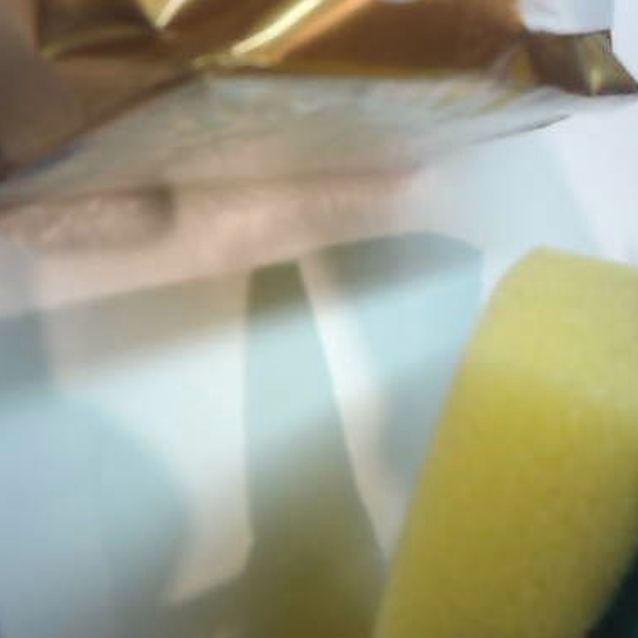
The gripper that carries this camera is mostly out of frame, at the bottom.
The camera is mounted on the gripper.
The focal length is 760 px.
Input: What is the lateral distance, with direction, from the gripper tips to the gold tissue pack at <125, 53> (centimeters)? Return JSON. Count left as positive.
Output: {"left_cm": 1.2}
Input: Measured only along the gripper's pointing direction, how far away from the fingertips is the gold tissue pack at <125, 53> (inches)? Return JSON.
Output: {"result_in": 0.4}
